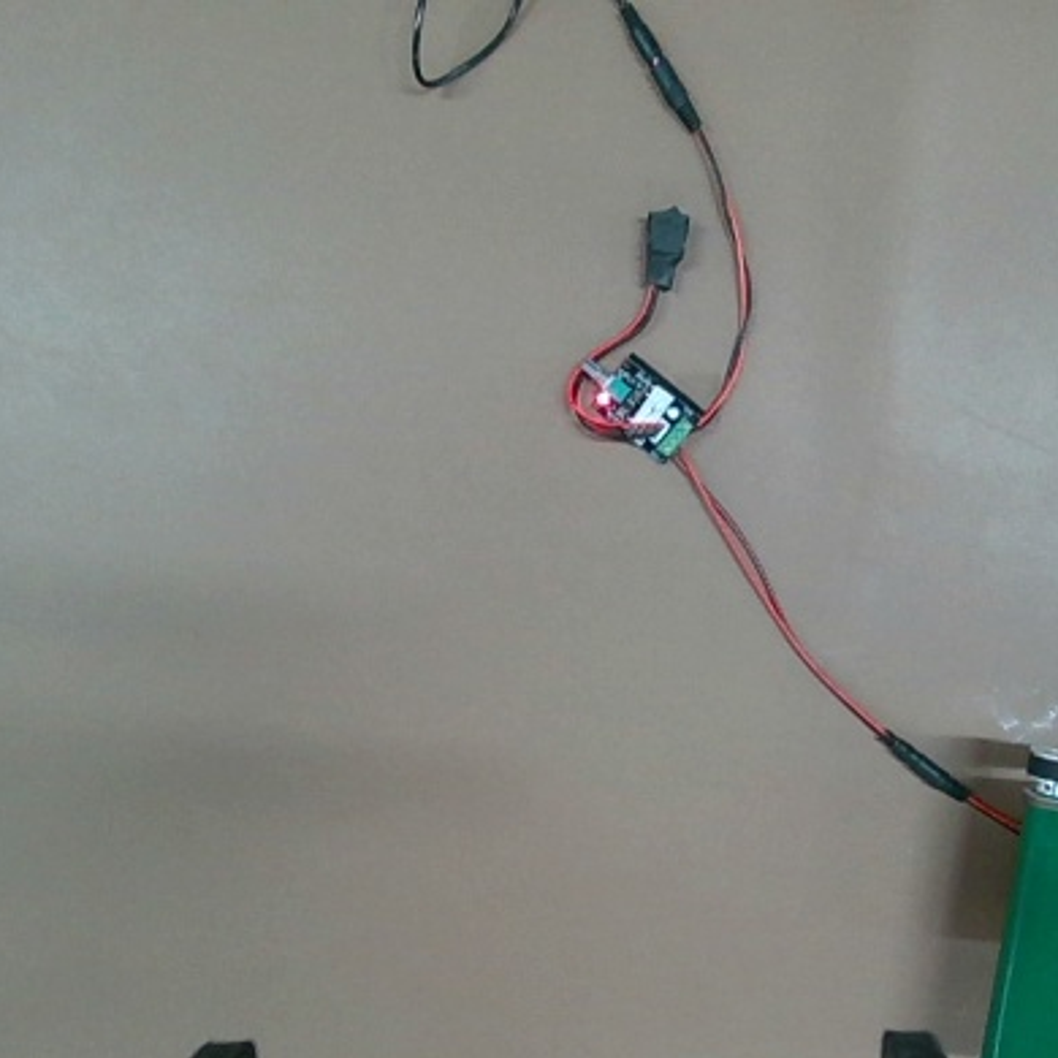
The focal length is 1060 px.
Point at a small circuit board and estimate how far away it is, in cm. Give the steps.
Pixel: (638, 394)
Opposite edges: (614, 374), (682, 441)
Size in the image = √((682 − 614)² + (441 − 374)²) = 95 px
Actual size ≈ 4.8 cm
Depth = focal length × actual size ÷ size in the image = 1060 × 4.8 ÷ 95 = 53.6 cm
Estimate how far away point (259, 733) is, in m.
0.574
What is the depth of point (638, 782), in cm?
58.4
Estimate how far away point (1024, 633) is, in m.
0.576
